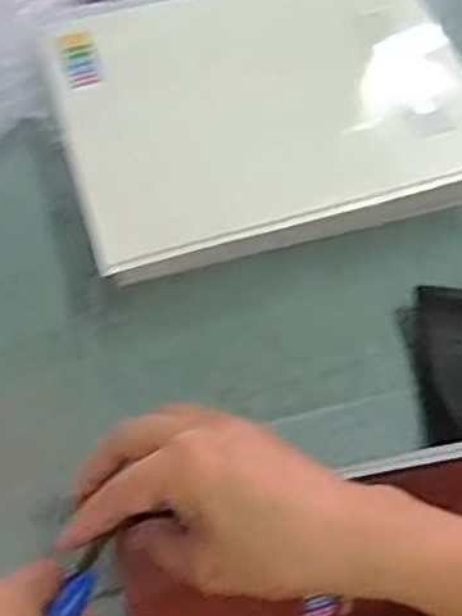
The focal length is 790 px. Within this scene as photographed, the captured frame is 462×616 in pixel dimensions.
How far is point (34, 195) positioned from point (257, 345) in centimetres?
17.5

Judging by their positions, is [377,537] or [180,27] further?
[180,27]

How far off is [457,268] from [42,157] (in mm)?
274

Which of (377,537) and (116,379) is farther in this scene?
(116,379)

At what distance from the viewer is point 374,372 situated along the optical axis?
44.6 centimetres

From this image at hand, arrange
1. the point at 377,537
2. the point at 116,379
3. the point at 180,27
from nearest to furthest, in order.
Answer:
1. the point at 377,537
2. the point at 116,379
3. the point at 180,27

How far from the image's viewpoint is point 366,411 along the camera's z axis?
43.5 cm

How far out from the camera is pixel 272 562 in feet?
0.960

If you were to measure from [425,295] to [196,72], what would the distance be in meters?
0.202

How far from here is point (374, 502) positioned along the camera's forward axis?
305 mm

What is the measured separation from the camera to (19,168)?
0.513 m

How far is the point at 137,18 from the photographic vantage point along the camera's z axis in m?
0.514

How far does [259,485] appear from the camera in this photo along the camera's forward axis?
0.968ft

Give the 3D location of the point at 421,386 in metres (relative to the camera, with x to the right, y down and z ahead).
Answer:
(0.107, 0.044, 0.435)

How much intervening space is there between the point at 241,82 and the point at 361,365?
19.4 centimetres

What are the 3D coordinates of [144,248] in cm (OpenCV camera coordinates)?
(-4.5, -3.2, 41.7)

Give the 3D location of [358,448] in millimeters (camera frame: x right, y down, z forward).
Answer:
(69, 75, 423)

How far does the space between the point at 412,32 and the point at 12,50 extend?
25.6cm

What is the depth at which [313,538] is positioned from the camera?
0.289m

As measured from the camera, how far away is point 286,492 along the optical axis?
29.5 cm

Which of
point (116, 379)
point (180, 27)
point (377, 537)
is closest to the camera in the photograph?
point (377, 537)

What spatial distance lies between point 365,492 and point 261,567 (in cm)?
5.0
